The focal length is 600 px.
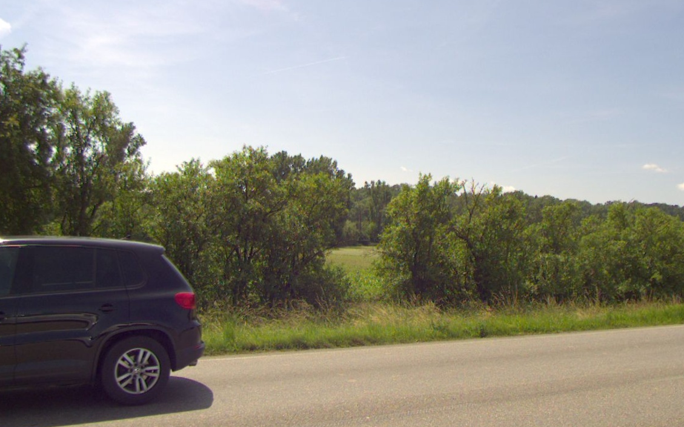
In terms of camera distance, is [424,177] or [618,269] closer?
[424,177]

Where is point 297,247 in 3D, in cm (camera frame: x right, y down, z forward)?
(-140, 102, 1831)

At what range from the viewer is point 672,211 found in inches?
1357

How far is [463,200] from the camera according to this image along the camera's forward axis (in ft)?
77.5

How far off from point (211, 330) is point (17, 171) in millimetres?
11519

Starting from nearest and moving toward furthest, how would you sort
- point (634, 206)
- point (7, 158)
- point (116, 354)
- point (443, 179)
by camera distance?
point (116, 354) < point (7, 158) < point (443, 179) < point (634, 206)

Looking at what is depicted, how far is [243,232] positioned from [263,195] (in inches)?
52.0

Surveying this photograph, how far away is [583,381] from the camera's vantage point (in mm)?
7260

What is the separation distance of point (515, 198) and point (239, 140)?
11.8 metres

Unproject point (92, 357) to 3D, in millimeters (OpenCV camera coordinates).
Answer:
(-2373, 1312, 5542)

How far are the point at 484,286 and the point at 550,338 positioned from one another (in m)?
12.8

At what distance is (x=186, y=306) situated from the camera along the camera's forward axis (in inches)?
240

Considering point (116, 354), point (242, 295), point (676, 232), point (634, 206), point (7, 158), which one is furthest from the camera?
point (634, 206)

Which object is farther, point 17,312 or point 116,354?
point 116,354

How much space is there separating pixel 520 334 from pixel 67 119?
13.5 meters

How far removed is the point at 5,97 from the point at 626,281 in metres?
26.1

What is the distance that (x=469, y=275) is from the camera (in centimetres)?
2489

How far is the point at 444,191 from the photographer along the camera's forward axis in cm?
2248

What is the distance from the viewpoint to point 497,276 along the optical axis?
23922 millimetres

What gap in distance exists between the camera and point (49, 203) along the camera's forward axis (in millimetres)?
15639

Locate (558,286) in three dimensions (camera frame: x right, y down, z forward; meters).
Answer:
(9.83, 3.20, 27.18)

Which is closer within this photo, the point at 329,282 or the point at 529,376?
the point at 529,376

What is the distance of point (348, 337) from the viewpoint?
1058 centimetres
